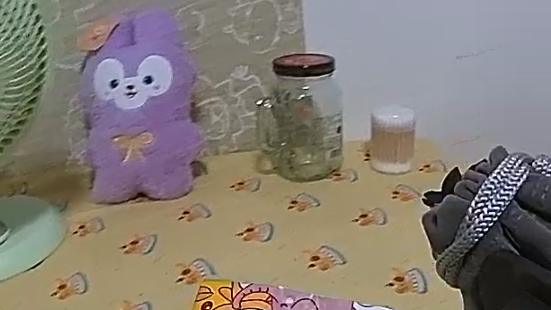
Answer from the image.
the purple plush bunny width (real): 0.12m
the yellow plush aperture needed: yellow plush not visible
